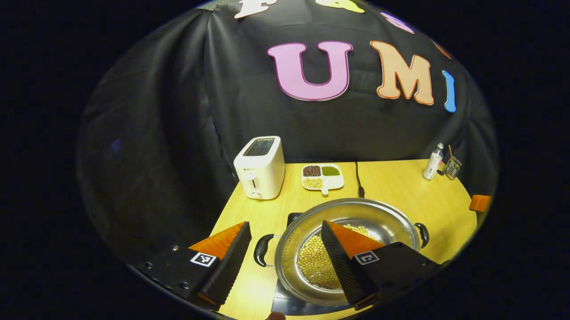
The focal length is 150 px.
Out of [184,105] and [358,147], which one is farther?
[358,147]

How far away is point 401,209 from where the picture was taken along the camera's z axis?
325 millimetres

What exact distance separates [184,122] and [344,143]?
647 mm

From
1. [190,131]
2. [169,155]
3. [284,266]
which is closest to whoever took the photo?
[284,266]

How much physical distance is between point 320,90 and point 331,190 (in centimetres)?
41.0

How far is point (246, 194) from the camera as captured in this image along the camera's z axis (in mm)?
455

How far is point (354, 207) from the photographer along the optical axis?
268mm

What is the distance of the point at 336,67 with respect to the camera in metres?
0.38

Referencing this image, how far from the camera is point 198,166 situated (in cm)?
50.3

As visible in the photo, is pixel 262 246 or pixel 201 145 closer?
pixel 262 246

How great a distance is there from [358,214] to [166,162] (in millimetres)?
582

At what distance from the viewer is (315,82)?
0.44 metres

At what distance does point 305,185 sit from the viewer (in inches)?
19.06

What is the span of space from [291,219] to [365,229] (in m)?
0.19

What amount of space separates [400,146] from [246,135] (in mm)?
725

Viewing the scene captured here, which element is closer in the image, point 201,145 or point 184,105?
point 184,105

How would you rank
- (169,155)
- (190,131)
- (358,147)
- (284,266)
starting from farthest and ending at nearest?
(358,147) > (190,131) > (169,155) > (284,266)

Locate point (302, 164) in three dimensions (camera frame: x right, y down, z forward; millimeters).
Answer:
(68, 5, 620)

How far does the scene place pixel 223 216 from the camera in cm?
39.2

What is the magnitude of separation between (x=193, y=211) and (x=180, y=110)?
446 mm

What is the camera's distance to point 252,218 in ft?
1.26

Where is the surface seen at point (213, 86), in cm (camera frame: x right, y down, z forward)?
(-32.7, -39.0, 48.6)

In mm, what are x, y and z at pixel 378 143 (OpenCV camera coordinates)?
(398, -98, 522)
